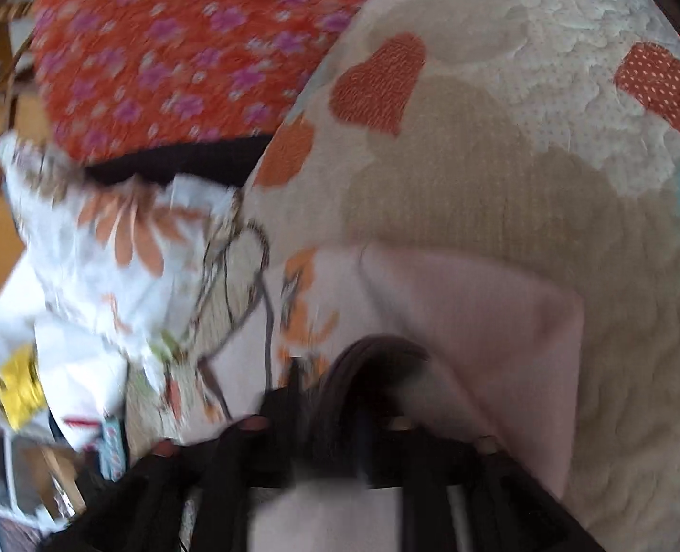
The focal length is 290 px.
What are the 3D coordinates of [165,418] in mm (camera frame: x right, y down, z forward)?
(-358, 294, 478)

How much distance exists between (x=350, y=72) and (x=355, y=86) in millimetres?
22

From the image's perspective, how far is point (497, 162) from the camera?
0.351 ft

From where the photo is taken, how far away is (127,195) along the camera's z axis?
10.69 inches

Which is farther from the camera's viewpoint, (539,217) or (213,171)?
(213,171)

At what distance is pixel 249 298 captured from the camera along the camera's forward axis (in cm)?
24.7

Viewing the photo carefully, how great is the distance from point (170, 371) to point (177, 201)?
33.8 cm

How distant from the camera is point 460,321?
3.97 inches

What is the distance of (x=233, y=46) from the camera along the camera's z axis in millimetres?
218

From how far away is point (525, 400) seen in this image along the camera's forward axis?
0.07 metres

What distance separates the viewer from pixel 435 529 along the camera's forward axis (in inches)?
1.58

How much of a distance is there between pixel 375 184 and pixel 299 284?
0.08m

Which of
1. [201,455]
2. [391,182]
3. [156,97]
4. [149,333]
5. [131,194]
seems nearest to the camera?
[201,455]

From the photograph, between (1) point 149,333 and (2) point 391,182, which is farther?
(1) point 149,333

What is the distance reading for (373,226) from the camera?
154 mm

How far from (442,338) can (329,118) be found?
0.18 m

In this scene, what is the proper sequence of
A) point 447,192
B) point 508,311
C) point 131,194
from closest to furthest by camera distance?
point 508,311
point 447,192
point 131,194

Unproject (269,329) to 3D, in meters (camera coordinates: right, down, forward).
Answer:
(-0.050, 0.038, 0.204)

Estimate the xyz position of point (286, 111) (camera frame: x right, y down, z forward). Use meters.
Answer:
(-0.060, -0.193, 0.301)

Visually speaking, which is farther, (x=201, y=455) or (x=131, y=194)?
(x=131, y=194)

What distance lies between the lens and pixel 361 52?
0.606 ft

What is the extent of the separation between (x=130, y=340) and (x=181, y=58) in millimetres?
423

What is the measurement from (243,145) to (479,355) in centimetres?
34.1
